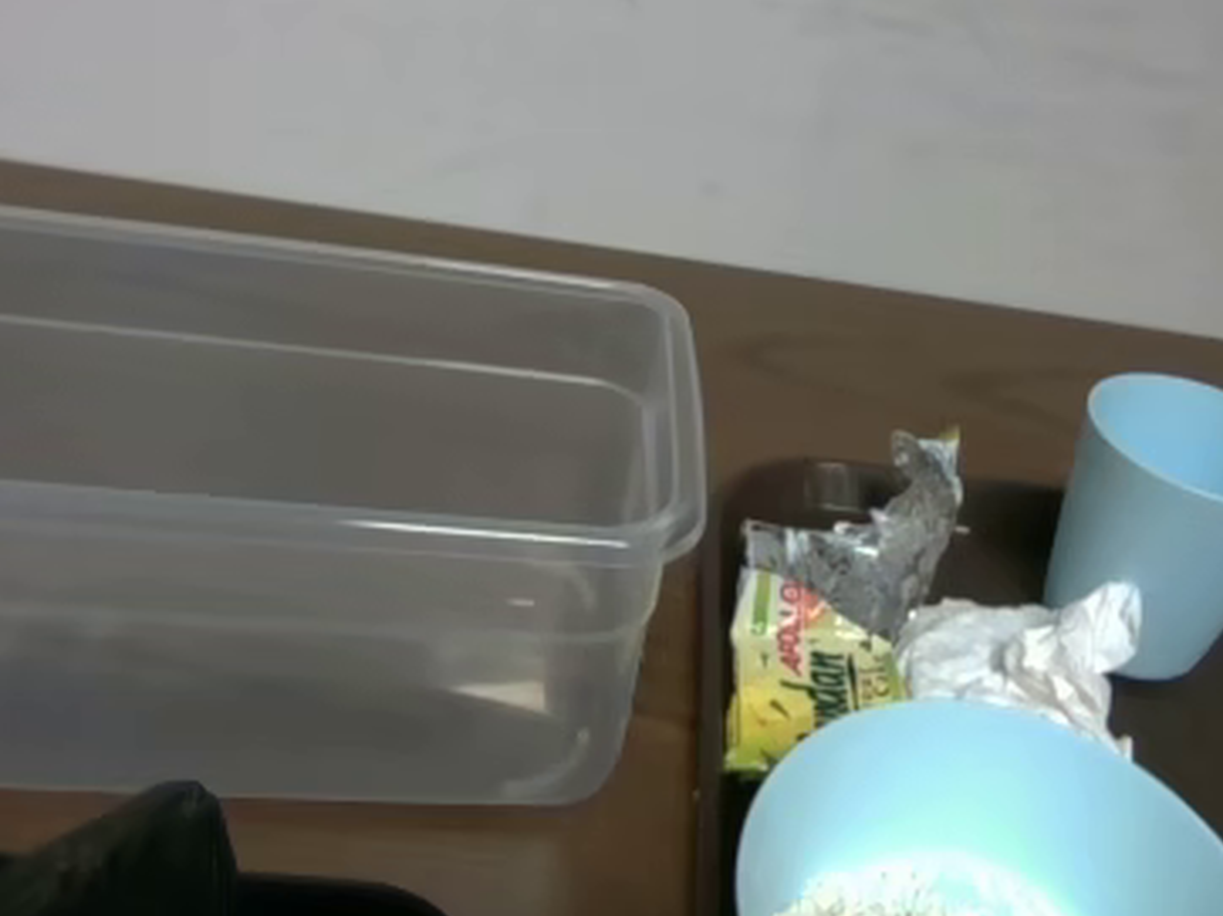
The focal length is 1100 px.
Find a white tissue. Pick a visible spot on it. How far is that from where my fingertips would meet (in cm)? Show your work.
Where the fingertips would meet: at (747, 844), depth: about 9.5 cm
White tissue: at (1025, 657), depth: about 33.2 cm
Forward = object depth - fingertip depth = 33.2 - 9.5 = 23.7 cm
Right of the fingertips: about 8.2 cm
Down from the fingertips: about 2.7 cm
Straight-line distance = sqrt(forward^2 + right^2 + down^2) = sqrt(23.7^2 + 8.2^2 + 2.7^2) = 25.2 cm
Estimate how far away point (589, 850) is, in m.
0.280
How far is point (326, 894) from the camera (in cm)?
21.0
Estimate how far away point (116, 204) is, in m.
0.549
